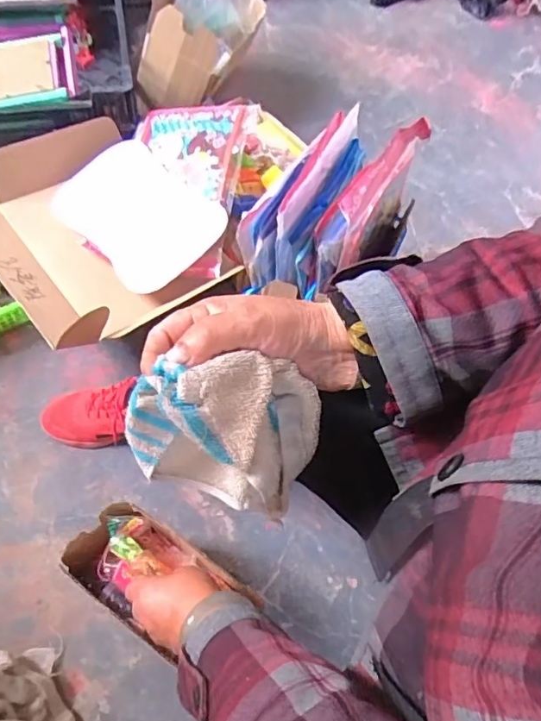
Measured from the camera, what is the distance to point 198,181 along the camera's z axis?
33.36 inches

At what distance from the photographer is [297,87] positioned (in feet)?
4.292

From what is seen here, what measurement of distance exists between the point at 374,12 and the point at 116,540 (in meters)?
1.486

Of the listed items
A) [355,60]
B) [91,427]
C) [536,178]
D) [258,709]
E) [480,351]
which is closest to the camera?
[258,709]

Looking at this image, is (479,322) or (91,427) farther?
(91,427)

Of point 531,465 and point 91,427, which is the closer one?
point 531,465

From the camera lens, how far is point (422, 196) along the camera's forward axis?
1139mm

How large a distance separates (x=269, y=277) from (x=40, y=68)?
65.8 cm

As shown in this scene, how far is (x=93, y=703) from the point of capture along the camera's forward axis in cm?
58.1

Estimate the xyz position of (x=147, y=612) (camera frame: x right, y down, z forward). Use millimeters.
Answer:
(-114, 234, 435)

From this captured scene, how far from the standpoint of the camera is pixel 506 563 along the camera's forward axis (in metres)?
0.191

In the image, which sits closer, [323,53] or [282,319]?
[282,319]

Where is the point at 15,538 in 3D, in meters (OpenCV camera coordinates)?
(-0.363, 0.257, 0.676)

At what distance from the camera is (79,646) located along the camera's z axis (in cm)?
61.5

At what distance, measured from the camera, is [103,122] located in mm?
914

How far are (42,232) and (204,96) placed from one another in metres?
0.453

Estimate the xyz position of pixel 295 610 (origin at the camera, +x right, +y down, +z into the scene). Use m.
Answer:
(0.033, 0.350, 0.670)

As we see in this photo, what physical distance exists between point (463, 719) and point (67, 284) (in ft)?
2.531

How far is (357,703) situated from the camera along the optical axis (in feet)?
0.883

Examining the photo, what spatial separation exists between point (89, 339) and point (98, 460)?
18.5cm

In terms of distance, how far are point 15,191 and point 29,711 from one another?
0.794m

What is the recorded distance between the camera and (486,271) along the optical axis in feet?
1.093

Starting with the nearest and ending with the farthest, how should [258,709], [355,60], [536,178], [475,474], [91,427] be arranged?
1. [475,474]
2. [258,709]
3. [91,427]
4. [536,178]
5. [355,60]
